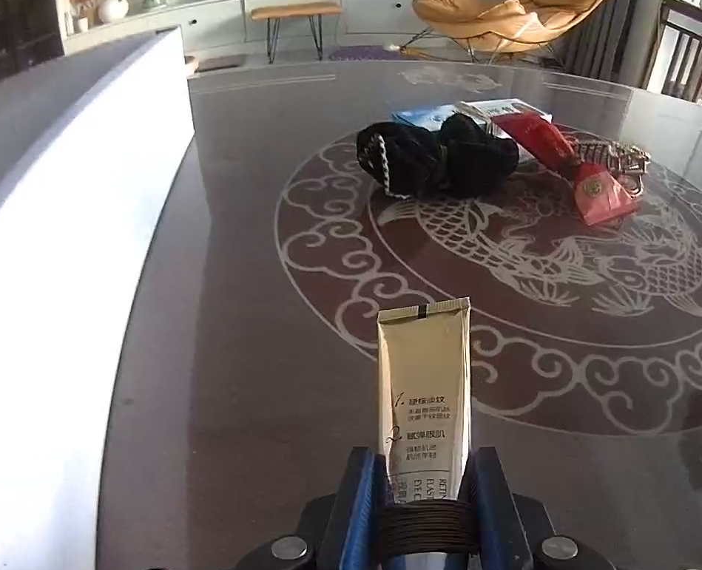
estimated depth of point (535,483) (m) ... 0.14
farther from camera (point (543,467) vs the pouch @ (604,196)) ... pouch @ (604,196)
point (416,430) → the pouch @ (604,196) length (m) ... 0.23
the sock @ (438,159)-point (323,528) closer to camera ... point (323,528)
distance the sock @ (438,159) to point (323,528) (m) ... 0.22
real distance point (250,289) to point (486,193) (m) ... 0.16
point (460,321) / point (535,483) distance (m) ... 0.07
